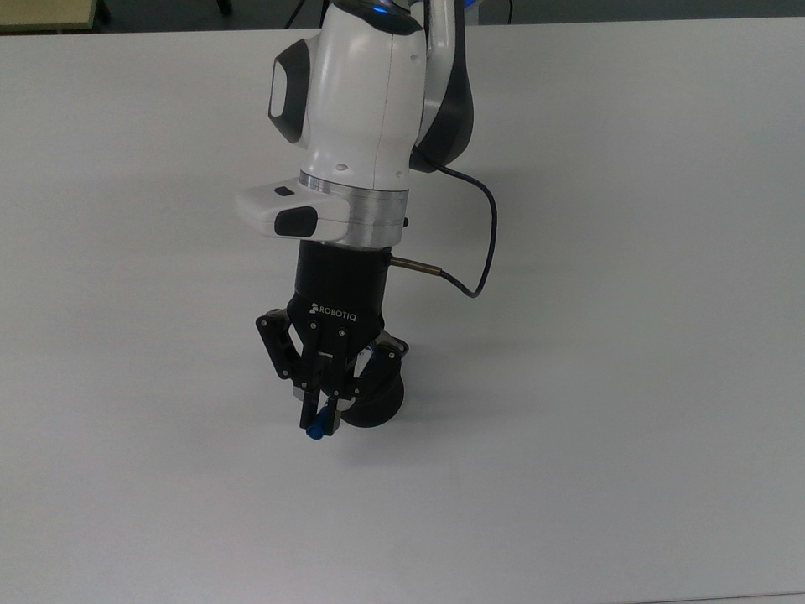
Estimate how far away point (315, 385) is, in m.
0.66
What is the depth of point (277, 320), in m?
0.65
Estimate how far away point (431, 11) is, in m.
0.67
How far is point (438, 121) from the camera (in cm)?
66.4
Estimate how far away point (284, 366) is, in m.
0.65
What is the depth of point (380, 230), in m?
0.59
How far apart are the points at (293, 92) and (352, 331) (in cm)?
19.9
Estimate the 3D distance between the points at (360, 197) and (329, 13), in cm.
13.8
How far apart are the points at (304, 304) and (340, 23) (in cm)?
22.8
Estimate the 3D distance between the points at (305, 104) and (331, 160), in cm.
6.4
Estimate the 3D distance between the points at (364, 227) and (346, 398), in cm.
16.1
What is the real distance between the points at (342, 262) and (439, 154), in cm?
16.0
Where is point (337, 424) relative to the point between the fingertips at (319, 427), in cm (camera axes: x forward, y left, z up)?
-1.2, -1.9, 0.5
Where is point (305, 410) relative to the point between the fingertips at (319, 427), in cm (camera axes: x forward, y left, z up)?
-1.4, 0.9, 1.7
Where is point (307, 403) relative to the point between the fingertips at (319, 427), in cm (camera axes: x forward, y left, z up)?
-1.7, 0.6, 2.3
